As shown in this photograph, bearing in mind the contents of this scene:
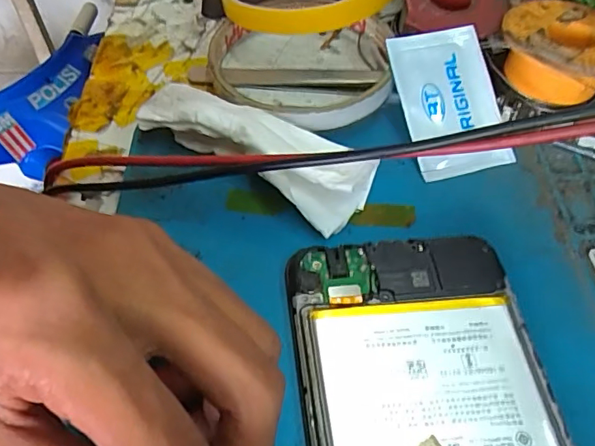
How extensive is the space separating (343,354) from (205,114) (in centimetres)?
9.7

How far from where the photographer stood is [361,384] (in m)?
0.146

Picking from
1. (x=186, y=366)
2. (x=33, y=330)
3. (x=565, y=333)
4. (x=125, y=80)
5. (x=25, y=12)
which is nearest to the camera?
(x=33, y=330)

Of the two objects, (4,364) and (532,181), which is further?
(532,181)

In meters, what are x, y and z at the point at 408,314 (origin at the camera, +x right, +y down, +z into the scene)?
(0.034, 0.028, 0.158)

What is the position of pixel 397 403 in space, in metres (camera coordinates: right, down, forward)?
(0.028, 0.051, 0.144)

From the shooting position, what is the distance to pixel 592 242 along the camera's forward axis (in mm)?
189

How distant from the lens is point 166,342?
0.359 ft

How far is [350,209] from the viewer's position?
18.4cm

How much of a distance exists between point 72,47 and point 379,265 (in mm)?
885

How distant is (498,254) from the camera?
17.7 centimetres

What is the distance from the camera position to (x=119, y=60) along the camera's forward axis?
0.232 m

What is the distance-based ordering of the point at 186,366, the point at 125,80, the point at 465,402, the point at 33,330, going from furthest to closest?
the point at 125,80, the point at 465,402, the point at 186,366, the point at 33,330

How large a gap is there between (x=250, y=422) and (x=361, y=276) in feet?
0.226

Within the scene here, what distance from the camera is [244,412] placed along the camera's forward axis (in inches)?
4.43

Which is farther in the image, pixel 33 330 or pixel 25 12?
pixel 25 12

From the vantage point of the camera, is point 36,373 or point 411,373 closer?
point 36,373

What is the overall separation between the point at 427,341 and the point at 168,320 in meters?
0.083

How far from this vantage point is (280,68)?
232 millimetres

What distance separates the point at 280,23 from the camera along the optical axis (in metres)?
0.214

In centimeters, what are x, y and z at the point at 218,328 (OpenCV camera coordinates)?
(-1.8, 2.4, 11.3)

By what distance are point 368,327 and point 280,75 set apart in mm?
126

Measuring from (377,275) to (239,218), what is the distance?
0.179ft
